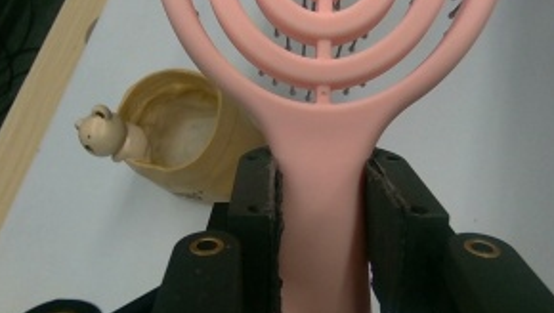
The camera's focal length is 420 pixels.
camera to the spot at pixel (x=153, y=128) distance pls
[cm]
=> 28.2 cm
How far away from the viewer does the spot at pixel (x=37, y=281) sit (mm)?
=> 331 mm
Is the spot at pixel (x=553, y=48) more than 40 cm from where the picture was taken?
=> Nope
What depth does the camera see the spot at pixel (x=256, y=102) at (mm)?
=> 84 mm
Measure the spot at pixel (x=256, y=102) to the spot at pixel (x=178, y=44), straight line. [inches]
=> 12.5 in
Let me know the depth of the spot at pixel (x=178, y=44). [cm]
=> 37.5 cm
